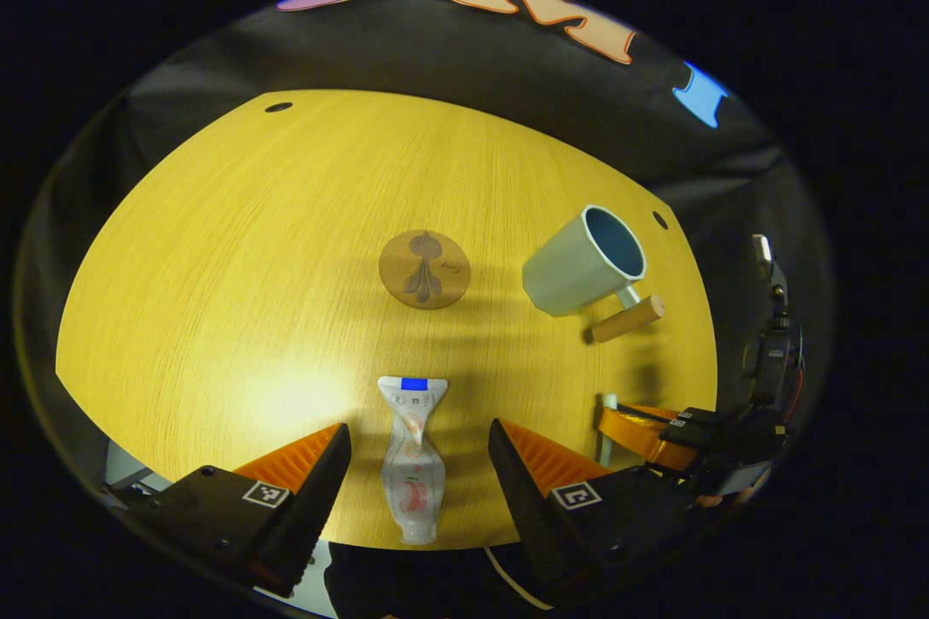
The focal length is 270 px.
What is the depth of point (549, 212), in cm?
31.4
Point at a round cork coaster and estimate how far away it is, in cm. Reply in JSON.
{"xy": [421, 260], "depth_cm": 23.8}
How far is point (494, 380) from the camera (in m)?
0.22
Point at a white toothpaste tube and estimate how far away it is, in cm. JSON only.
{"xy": [414, 471], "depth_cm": 15.5}
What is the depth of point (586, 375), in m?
0.23
